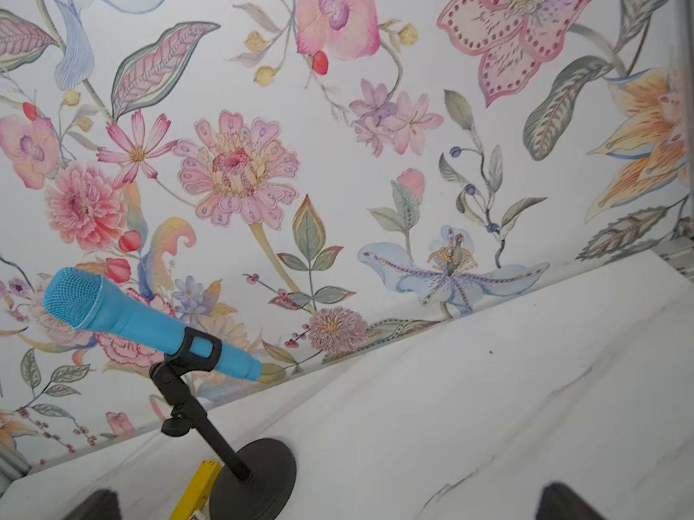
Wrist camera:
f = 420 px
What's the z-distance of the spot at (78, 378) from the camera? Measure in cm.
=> 67.2
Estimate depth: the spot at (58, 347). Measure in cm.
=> 64.5
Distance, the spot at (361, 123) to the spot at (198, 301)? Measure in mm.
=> 326
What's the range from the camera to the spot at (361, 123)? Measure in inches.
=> 18.9
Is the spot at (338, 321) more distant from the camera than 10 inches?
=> yes
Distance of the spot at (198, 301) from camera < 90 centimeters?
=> yes
